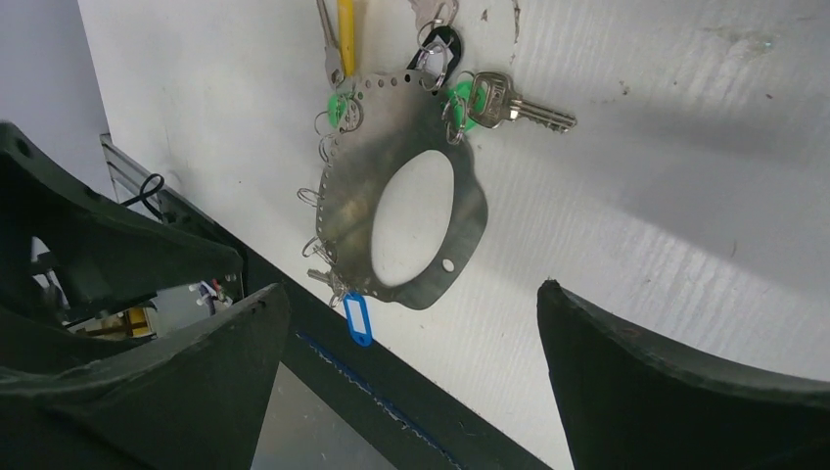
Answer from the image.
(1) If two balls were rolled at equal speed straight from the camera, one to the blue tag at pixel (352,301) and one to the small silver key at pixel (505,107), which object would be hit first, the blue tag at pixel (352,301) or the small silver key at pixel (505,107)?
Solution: The small silver key.
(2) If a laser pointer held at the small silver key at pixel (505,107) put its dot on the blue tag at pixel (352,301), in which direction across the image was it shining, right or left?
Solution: Left.
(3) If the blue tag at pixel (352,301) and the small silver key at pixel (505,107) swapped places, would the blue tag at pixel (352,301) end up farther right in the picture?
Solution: Yes.
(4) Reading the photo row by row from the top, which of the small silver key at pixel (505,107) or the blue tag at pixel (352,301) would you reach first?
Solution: The small silver key.
